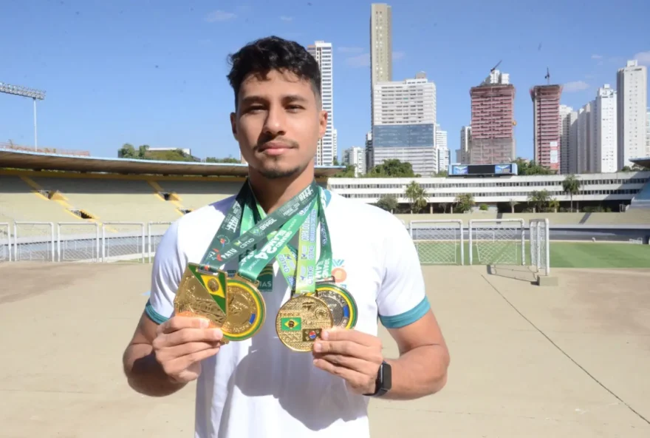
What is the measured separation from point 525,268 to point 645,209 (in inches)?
1736

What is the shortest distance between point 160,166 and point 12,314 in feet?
98.2

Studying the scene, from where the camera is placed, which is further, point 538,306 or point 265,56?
point 538,306

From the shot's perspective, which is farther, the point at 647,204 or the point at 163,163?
the point at 647,204

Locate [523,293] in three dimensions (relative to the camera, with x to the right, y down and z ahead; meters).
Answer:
(3.43, 1.29, 8.52)

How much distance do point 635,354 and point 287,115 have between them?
5490mm

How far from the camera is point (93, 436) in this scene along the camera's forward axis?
3.45 metres

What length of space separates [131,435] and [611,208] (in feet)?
253

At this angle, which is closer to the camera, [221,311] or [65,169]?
[221,311]

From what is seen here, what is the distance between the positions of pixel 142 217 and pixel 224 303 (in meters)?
32.6

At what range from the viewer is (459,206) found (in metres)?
73.5

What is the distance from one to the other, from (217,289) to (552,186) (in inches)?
3158

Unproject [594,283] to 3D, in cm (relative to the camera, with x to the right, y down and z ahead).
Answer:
(503, 120, 916)

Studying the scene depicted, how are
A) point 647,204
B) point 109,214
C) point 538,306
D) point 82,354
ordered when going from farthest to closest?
point 647,204 > point 109,214 > point 538,306 > point 82,354

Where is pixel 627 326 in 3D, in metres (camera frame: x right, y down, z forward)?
(3.89, 1.38, 6.32)

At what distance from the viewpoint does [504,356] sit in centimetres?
516

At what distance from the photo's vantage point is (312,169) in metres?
1.39

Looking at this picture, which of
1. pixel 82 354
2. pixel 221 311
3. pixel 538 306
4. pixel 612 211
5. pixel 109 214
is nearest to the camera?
pixel 221 311

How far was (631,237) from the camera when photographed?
30.7 m

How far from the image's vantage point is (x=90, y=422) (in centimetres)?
367

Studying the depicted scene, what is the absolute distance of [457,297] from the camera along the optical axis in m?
8.30

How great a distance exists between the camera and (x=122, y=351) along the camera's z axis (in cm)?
536

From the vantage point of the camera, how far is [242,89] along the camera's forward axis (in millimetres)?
1284
